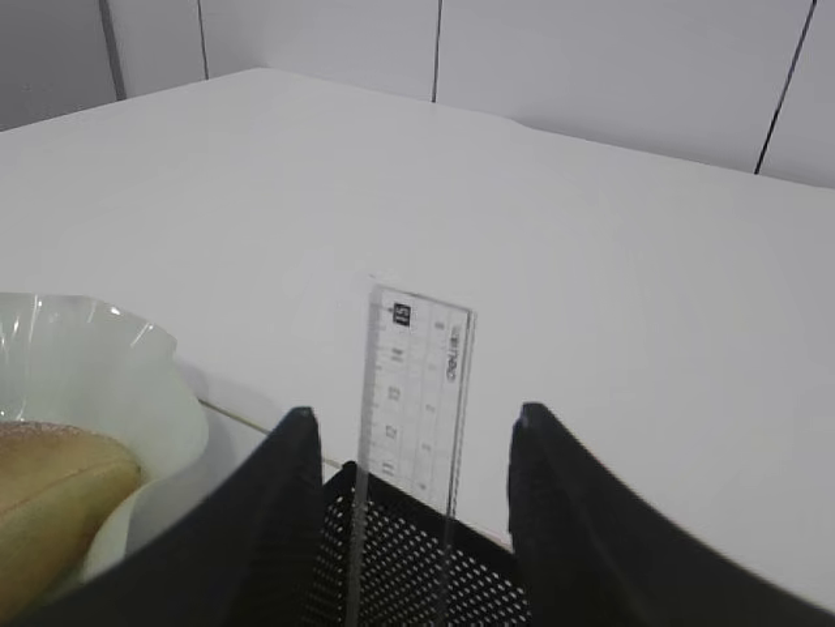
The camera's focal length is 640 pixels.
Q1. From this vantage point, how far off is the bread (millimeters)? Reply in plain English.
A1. About 231 mm.

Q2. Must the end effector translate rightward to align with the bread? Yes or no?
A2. no

